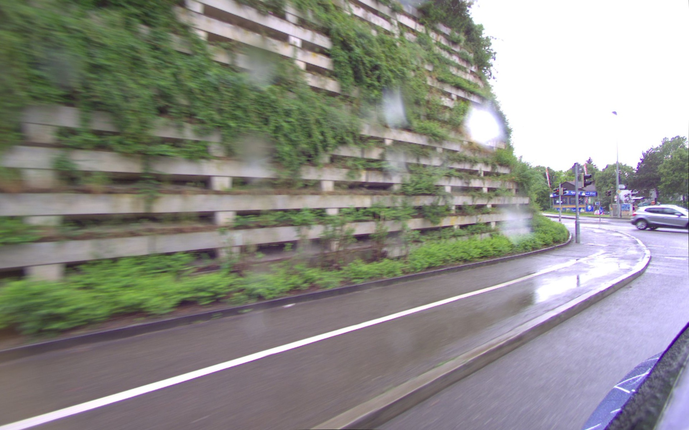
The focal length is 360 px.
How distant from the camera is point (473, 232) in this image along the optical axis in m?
11.0

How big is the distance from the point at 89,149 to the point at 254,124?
104 inches

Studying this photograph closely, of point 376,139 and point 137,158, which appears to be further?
point 376,139

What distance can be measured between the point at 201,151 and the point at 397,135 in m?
5.55

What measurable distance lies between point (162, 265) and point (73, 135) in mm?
2029

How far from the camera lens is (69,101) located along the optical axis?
495 centimetres

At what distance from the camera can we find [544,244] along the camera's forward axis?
40.6ft

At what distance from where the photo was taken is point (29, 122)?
465 cm

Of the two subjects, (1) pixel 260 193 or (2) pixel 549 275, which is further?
(2) pixel 549 275

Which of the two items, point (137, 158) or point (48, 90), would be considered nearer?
point (48, 90)

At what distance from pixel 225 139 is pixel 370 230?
3641mm

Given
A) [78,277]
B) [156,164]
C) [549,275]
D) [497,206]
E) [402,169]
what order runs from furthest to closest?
[497,206] → [402,169] → [549,275] → [156,164] → [78,277]

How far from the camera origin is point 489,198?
12.2 metres

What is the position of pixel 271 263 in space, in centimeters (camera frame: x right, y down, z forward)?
(-120, 88, 623)

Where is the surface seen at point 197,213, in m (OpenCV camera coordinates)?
(-2.37, 0.03, 5.95)

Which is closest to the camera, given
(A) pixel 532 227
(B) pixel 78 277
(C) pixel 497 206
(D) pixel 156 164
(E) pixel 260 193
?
(B) pixel 78 277

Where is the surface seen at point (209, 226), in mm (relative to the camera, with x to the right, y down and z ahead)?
(-2132, 249, 5834)

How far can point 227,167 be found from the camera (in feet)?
20.5

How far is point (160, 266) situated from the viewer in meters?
5.22

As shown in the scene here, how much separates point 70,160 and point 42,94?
0.89m

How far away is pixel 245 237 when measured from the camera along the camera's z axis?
6162 millimetres

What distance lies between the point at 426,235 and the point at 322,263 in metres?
4.01

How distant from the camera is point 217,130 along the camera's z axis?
6303 mm
